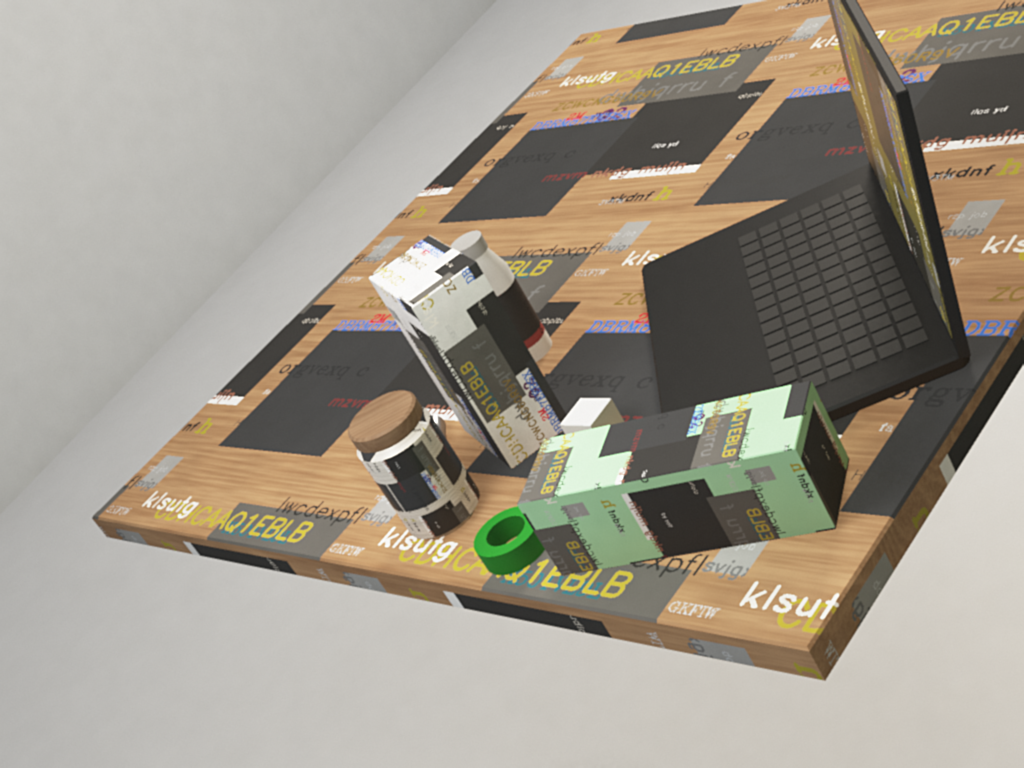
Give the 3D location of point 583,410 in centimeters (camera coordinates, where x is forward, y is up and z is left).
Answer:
(121.9, -2.0, -5.5)

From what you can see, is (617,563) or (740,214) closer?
(617,563)

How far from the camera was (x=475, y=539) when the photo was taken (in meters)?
1.17

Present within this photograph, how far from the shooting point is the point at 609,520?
1.07 meters

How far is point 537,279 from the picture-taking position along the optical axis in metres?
1.52

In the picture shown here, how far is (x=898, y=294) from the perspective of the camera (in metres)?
1.17

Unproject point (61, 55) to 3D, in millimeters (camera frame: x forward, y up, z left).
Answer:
(3841, 795, 1090)

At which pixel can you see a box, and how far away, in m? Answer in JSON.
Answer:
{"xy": [470, 349], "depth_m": 1.218}

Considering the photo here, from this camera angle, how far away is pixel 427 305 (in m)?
1.19

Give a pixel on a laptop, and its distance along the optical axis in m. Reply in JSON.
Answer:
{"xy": [819, 273], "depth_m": 1.253}

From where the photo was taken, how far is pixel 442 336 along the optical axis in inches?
47.44

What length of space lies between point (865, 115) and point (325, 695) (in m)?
1.52

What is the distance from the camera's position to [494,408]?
124.1cm

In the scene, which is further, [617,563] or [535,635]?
[535,635]

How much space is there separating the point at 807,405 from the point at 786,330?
20.0 centimetres

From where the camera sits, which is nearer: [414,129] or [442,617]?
[442,617]

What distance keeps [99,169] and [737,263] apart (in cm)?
287.7

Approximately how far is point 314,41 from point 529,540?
3.53 metres

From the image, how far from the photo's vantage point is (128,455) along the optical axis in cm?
357.9
